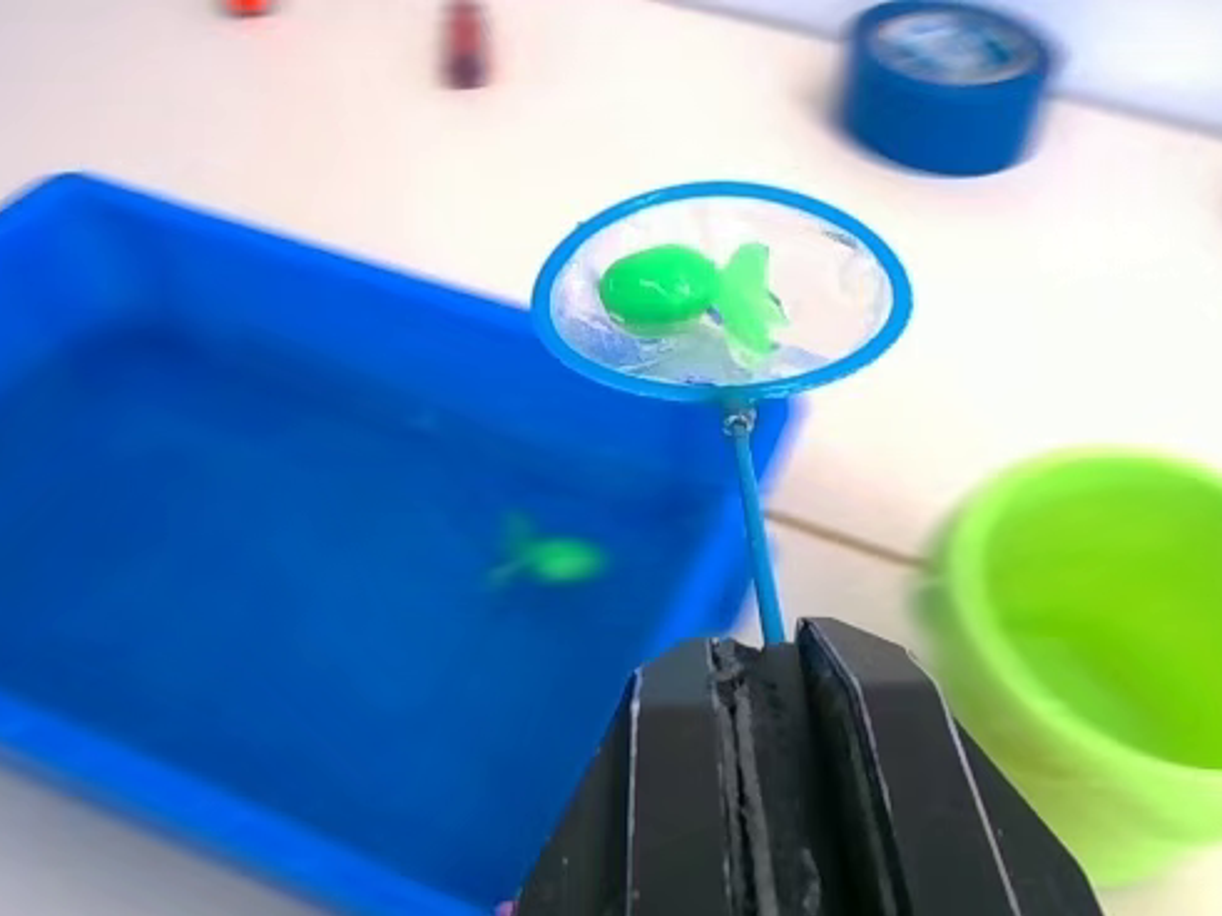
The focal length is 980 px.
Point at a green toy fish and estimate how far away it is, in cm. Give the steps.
Pixel: (660, 287)
Edges: (603, 303), (772, 298)
Apparent span = √((772 - 603)² + (303 - 298)²) = 169 px
Real span ≈ 3.6 cm
Distance from the camera = focal length · real span / apparent span = 980 · 3.6 / 169 = 20.9 cm
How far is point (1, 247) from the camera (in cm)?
32.5
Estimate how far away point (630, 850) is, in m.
0.061
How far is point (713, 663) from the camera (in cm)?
8.0
